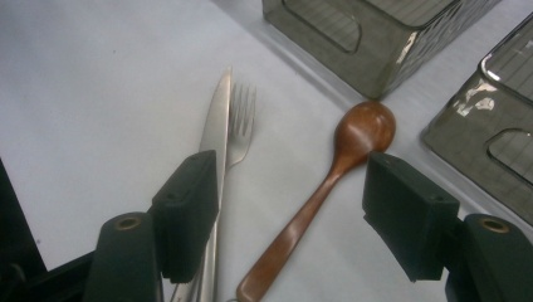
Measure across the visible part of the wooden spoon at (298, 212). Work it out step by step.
Physical size ≈ 16.2 cm
Edge pixels: (244, 277), (386, 107)
Size in the image = √((386 - 244)² + (277 - 107)²) = 222 px
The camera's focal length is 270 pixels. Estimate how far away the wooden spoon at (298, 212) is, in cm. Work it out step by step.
Depth = focal length × physical size / size in the image = 270 × 16.2 / 222 = 19.7 cm
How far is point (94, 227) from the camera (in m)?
0.193
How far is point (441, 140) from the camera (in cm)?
19.5
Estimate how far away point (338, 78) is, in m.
0.244
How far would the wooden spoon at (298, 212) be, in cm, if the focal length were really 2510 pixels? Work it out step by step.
Depth = focal length × physical size / size in the image = 2510 × 16.2 / 222 = 183.2 cm
